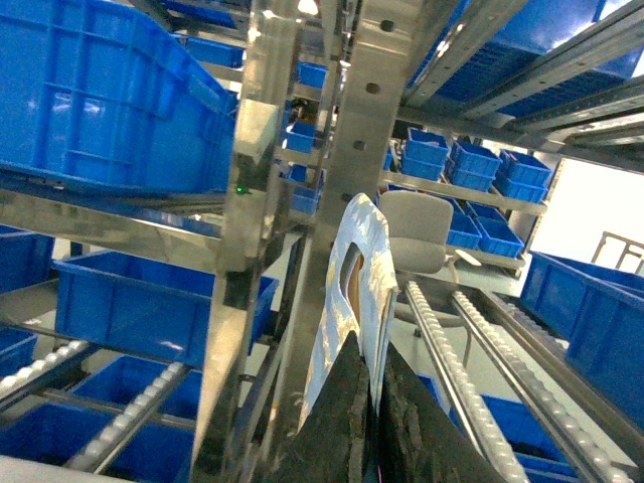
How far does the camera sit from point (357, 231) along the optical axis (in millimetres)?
129

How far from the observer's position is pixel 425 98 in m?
0.883

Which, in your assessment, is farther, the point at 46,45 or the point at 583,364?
the point at 583,364

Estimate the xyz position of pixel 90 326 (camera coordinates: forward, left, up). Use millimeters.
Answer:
(868, 520, -167)

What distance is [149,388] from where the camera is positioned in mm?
814

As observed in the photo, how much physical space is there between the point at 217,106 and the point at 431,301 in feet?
2.420

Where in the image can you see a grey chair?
(417,230)

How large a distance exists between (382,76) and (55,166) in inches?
12.22

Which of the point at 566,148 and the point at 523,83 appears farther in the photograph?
the point at 566,148

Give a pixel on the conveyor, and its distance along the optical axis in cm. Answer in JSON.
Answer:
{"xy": [352, 120], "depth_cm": 39.1}

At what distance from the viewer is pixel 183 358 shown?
0.900m

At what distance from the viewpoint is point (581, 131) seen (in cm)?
87.2

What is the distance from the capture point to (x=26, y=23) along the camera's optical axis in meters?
0.356

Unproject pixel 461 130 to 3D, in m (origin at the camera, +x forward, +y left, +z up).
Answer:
(1.083, -0.356, 0.323)

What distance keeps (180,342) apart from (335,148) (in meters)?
0.666

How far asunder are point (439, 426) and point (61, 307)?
39.58 inches

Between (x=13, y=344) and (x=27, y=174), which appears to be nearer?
(x=27, y=174)

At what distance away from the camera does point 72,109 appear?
0.367 metres

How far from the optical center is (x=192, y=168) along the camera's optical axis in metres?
0.576
